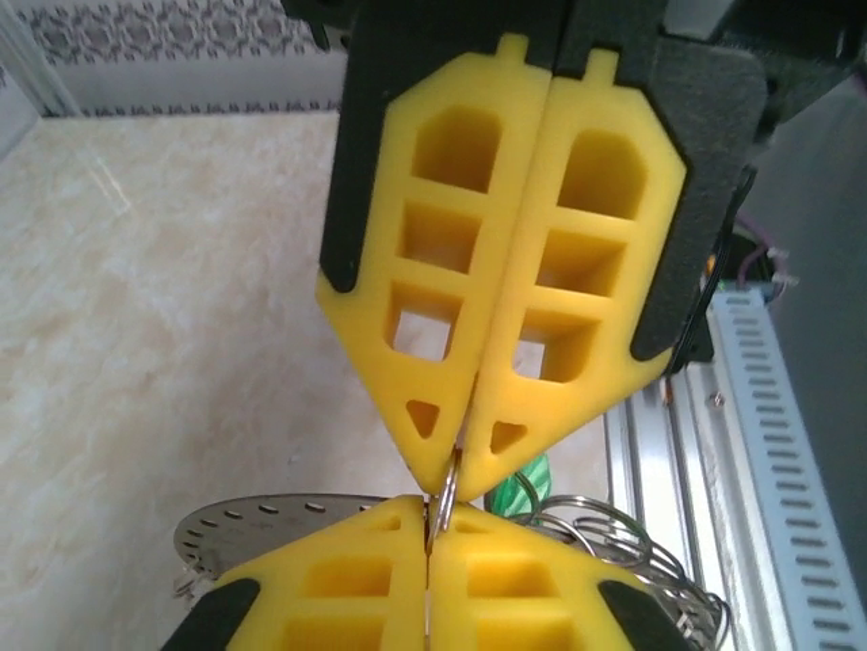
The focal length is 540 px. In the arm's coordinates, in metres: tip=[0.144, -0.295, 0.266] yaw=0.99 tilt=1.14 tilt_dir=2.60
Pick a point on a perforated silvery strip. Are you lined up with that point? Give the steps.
Perforated silvery strip: pixel (820, 597)
Going straight down, the gripper lands at: (429, 524)
Gap right in the image: about 0.198 m
Gap up in the image: about 0.038 m, ignoring height (the point only appears below the landing spot because of the viewpoint)
Image right, in the arm's axes = (cos(yaw), sin(yaw)) = (cos(0.99), sin(0.99)) = (0.549, 0.836)
Image up, in the arm's axes = (-sin(yaw), cos(yaw)) = (-0.836, 0.549)
Move = gap right * image right + gap up * image up = 0.198 * (0.549, 0.836) + 0.038 * (-0.836, 0.549) = (0.077, 0.186) m
Target = tip + move = (0.144, -0.295) + (0.077, 0.186) = (0.221, -0.109) m
Distance to move = sqrt(0.077^2 + 0.186^2) = 0.201 m
Lined up (within 0.02 m)? 0.201 >= 0.02, so no
